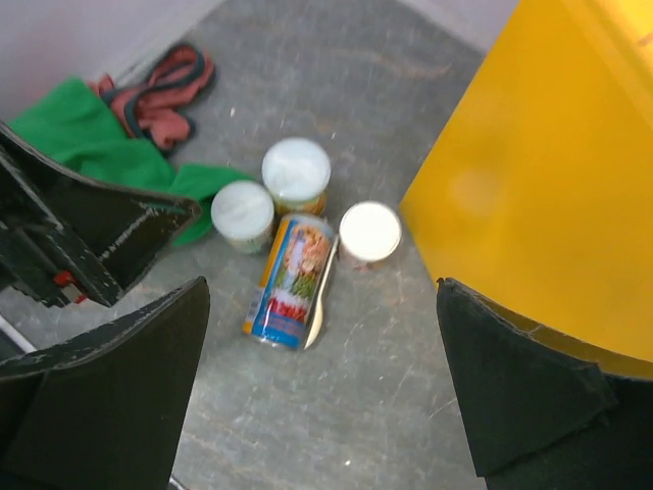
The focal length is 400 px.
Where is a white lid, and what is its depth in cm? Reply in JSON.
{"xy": [296, 168], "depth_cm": 43.8}
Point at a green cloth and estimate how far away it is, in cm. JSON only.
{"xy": [71, 125], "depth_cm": 46.6}
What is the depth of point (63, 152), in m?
0.442
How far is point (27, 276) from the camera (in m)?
0.198
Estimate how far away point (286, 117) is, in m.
0.553
